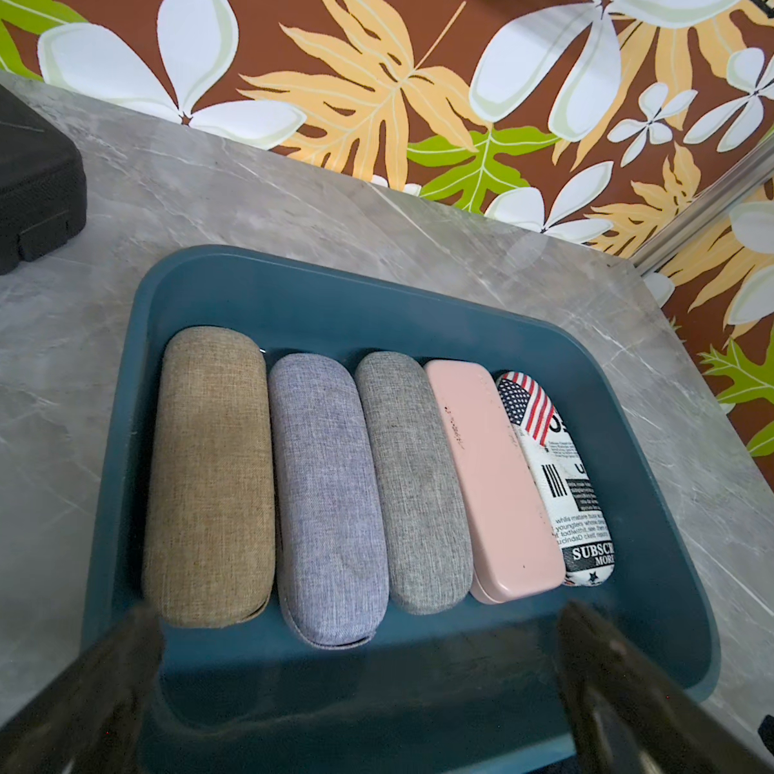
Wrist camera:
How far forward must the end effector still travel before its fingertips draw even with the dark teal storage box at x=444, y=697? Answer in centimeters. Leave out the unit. 8.2
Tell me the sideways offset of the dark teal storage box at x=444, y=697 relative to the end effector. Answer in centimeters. 5.0 right
